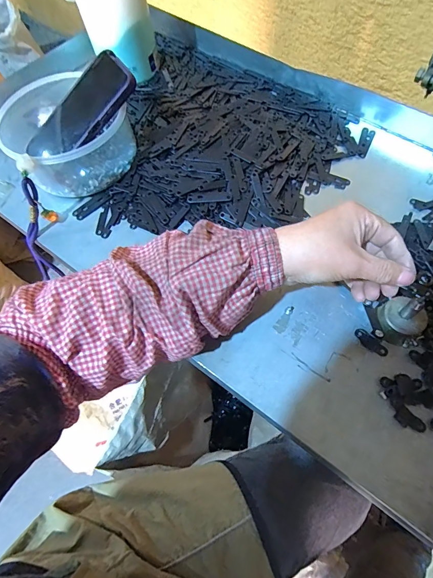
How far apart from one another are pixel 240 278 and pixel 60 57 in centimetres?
53.0

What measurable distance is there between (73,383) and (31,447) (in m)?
0.06

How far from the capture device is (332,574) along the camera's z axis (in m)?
0.76

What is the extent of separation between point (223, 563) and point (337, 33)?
4.507 ft

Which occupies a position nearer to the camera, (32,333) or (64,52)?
(32,333)

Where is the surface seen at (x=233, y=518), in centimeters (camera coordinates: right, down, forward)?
(2.2, 28.1, 41.2)

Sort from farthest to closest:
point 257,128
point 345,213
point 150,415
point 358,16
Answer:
1. point 358,16
2. point 150,415
3. point 257,128
4. point 345,213

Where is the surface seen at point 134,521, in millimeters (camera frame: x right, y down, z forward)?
(-100, 287, 424)

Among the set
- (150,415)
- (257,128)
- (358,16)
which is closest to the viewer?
(257,128)

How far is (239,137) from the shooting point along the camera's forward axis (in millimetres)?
427

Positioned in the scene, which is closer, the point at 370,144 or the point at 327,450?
the point at 327,450

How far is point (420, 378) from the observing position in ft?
0.98

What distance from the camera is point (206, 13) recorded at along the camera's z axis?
1373mm

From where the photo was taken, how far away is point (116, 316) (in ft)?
0.90

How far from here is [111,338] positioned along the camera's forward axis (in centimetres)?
27.1

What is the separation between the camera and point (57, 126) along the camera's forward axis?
473mm

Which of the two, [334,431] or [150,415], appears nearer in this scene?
[334,431]

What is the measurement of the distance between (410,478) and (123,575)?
0.973 ft

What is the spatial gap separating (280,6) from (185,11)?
49.1 centimetres

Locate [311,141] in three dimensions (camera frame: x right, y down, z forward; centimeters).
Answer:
(12.5, -19.4, 43.6)

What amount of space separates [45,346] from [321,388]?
0.24 meters

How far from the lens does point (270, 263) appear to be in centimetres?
27.1

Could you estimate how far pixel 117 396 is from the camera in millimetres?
1053
